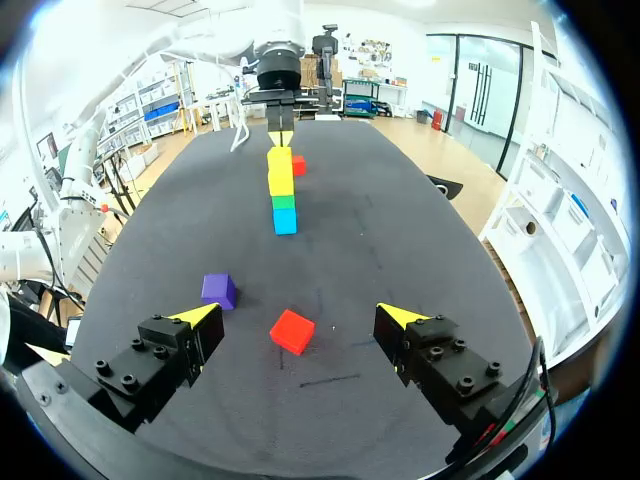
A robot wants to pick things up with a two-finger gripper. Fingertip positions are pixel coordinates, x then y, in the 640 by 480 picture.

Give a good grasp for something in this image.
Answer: [[271, 324], [317, 349]]

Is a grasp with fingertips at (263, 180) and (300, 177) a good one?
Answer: Yes

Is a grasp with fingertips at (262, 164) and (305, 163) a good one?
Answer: Yes

